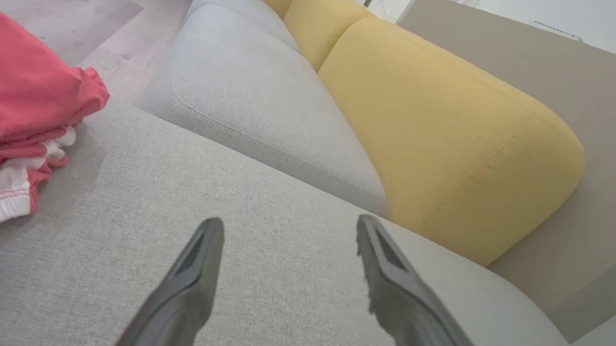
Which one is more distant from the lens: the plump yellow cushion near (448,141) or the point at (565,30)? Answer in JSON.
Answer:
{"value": "point at (565,30)"}
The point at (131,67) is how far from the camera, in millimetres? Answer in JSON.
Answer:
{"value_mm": 1350}
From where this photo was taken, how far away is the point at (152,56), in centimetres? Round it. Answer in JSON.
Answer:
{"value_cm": 156}
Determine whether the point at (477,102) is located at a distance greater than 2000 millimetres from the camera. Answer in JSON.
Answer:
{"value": false}
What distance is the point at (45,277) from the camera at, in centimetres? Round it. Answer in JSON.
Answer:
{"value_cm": 19}
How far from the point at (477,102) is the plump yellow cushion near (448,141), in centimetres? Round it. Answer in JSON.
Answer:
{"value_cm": 11}
